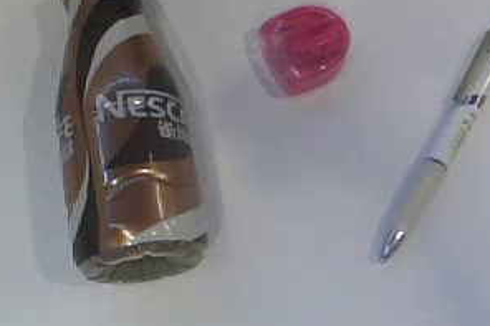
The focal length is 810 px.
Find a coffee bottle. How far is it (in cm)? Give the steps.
Position in the image: (133, 182)
Edges: (56, 107), (178, 90)
Apparent size = sqrt((178 - 56)^2 + (107 - 90)^2) = 123 px
Physical size: about 5.3 cm
Distance from the camera = focal length * physical size / apparent size = 810 * 5.3 / 123 = 34.9 cm
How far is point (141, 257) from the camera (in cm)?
33.6
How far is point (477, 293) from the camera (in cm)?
38.2
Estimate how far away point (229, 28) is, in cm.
40.6
